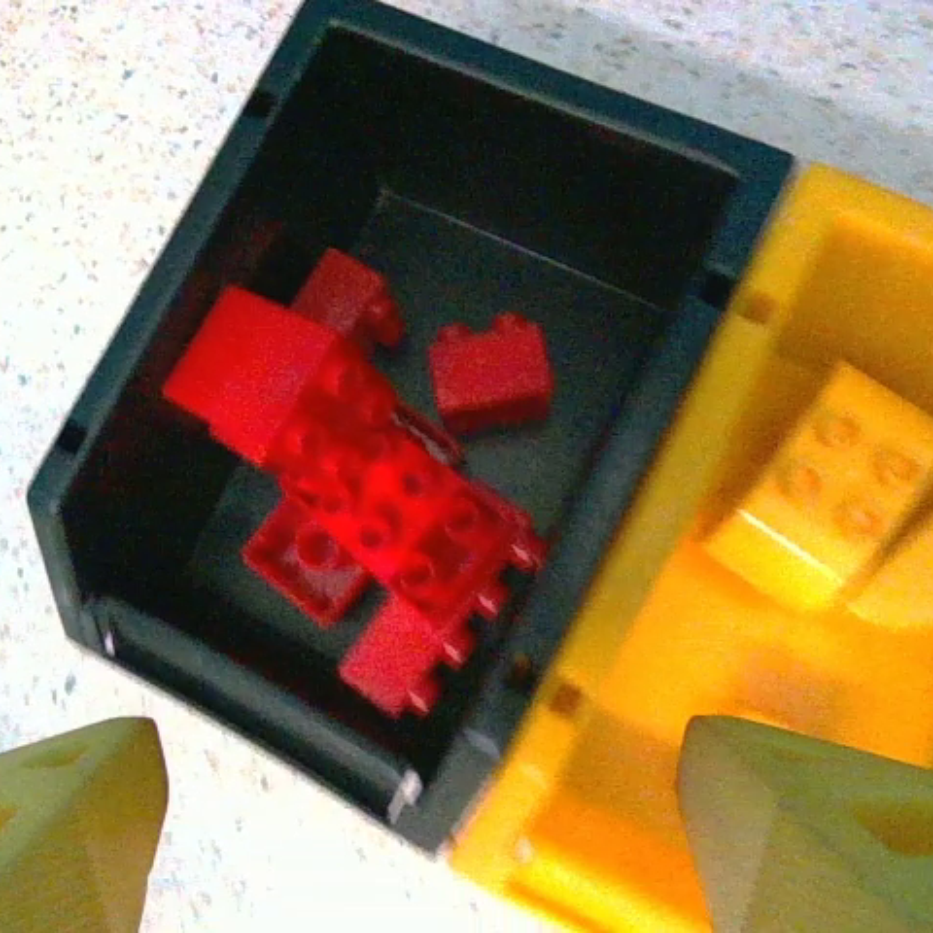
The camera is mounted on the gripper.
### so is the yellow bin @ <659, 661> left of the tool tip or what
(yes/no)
No

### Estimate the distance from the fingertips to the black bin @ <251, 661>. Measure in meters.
0.121 meters

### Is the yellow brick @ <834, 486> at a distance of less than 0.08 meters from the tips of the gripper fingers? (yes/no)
No

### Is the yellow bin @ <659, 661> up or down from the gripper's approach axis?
Down

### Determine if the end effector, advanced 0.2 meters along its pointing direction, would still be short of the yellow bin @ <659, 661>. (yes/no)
No

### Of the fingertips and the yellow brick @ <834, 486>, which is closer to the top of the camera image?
The yellow brick @ <834, 486>

